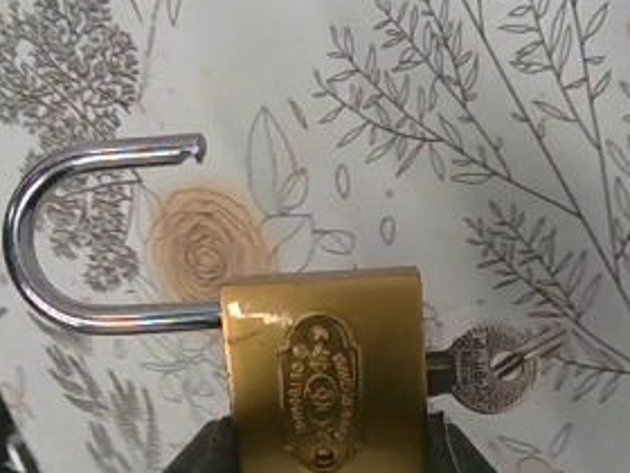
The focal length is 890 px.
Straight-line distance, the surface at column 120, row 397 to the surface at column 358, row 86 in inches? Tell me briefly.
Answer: Estimated: 4.8 inches.
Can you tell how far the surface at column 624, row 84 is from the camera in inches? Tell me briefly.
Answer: Around 6.7 inches.
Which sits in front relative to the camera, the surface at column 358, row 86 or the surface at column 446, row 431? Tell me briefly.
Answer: Going with the surface at column 446, row 431.
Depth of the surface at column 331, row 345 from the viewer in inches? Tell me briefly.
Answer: Depth: 5.3 inches.
